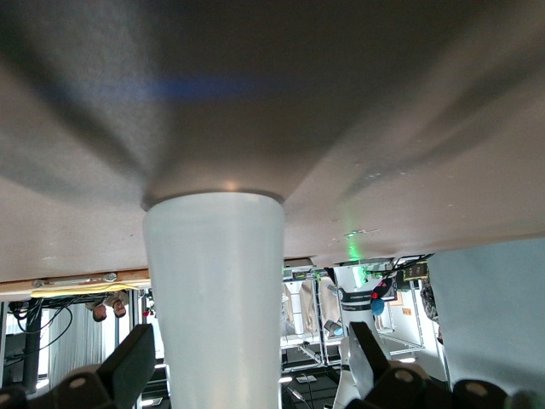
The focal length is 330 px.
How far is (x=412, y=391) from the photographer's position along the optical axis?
0.096m

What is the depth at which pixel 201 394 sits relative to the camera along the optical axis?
0.132 m

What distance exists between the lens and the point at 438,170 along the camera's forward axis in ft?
0.475

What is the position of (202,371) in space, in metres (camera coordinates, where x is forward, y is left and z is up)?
(0.133, 0.029, -0.067)

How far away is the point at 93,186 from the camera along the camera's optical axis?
0.118 m

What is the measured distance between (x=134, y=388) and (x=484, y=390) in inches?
4.76

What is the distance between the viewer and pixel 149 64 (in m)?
0.058

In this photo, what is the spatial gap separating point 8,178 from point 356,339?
5.34 inches

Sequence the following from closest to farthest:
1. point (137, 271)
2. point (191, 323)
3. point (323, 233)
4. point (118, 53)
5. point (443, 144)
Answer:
point (118, 53)
point (443, 144)
point (191, 323)
point (323, 233)
point (137, 271)

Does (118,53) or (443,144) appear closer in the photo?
(118,53)

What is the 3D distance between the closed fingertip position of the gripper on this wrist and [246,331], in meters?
0.028

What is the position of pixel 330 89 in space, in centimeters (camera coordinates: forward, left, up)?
(7.2, -1.2, 2.6)

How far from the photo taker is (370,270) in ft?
4.125

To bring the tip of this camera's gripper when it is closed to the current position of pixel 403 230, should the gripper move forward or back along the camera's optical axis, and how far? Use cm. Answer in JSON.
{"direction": "forward", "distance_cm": 19.9}

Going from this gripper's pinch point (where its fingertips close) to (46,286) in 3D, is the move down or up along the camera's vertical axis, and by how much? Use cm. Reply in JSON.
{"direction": "down", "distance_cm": 6.4}

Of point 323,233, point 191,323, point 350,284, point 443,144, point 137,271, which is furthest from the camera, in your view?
point 350,284

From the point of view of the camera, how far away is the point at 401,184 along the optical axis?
0.531ft

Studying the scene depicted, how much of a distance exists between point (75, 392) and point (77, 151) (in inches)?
2.83

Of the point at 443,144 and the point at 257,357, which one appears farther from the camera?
the point at 257,357

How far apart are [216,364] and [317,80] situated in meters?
0.115

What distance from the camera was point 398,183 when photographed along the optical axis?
0.159 meters

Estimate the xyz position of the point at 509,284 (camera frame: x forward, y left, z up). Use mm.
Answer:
(1508, -1087, -362)

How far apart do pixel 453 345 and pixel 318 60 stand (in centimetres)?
231.6

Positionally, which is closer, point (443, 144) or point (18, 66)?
point (18, 66)

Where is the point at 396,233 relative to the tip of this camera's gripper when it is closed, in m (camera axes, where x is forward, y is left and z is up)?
(0.231, -0.157, 0.026)

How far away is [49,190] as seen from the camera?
0.118 m

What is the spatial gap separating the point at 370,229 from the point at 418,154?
22.0cm
